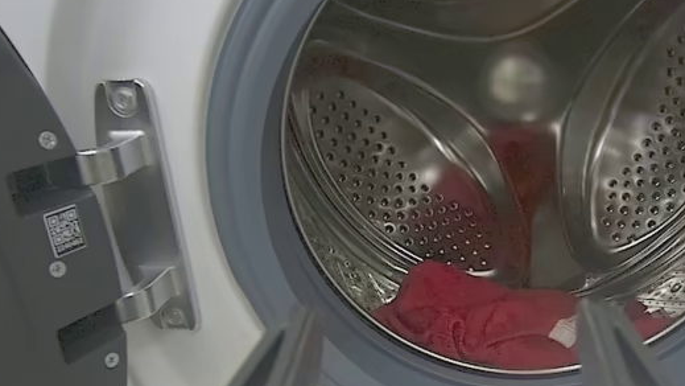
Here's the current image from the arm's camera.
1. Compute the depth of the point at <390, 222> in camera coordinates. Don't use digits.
seventy-eight centimetres
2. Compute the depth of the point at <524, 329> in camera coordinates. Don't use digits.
fifty-six centimetres
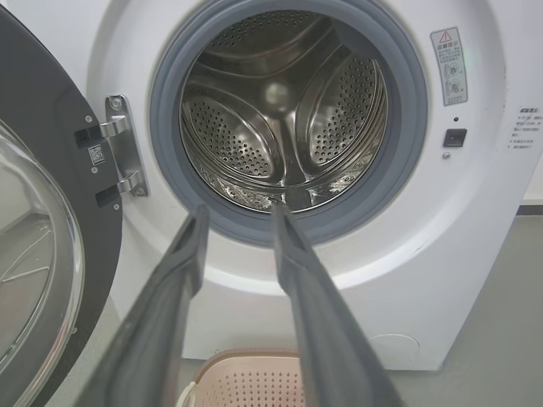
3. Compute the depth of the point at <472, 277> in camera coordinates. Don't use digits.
forty-four centimetres
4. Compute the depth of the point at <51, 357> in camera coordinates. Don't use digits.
twenty-one centimetres
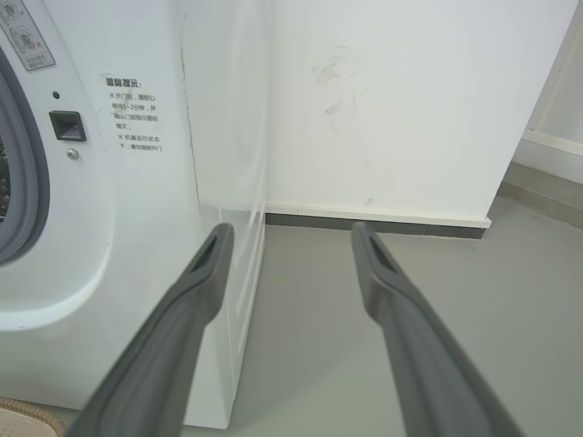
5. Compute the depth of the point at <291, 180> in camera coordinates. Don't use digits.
ninety-one centimetres
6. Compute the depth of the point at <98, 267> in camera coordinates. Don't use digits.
twenty-nine centimetres
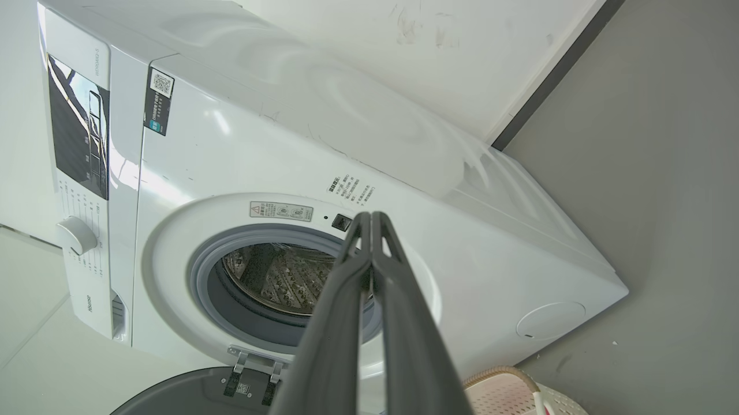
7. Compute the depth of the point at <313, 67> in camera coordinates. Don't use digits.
fifty-three centimetres
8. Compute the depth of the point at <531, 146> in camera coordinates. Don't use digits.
eighty-four centimetres
